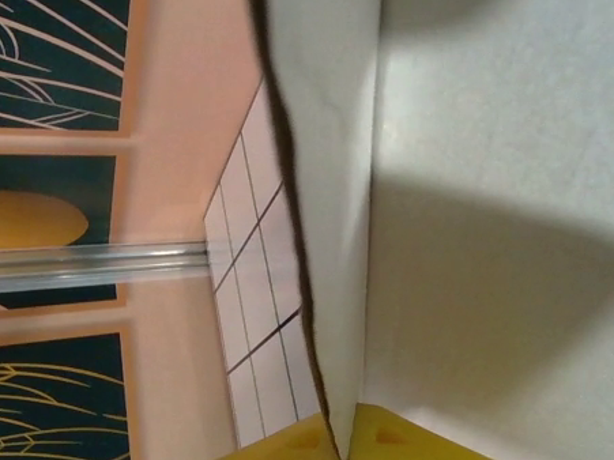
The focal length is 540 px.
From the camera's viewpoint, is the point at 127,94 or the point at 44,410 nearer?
the point at 127,94

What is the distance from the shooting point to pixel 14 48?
15.30 inches

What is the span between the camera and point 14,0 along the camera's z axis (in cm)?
35.3

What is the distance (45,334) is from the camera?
2.234 feet

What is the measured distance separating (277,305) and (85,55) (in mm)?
245

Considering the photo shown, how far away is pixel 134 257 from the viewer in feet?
2.412

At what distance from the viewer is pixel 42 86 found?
42.9 cm

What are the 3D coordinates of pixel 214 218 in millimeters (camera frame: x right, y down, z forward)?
(-110, -13, 650)

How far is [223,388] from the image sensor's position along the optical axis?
2.358 ft

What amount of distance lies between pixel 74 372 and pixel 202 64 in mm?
439

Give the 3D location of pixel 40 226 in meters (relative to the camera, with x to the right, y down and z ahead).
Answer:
(-0.308, -0.004, 0.637)

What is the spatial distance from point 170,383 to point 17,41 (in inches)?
18.13

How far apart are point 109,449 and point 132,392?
0.232 ft

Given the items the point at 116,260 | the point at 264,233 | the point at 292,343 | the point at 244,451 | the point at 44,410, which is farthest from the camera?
the point at 116,260

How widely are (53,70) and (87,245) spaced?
338 mm

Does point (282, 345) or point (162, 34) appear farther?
point (282, 345)

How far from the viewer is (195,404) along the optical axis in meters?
0.701

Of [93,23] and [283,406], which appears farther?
[283,406]

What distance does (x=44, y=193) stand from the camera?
0.574 metres

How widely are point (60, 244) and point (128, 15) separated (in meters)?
0.396

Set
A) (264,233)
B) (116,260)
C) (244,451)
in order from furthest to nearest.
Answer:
(116,260) → (264,233) → (244,451)

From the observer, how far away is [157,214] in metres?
0.667

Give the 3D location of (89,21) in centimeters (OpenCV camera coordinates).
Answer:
(-14.9, -14.3, 37.9)
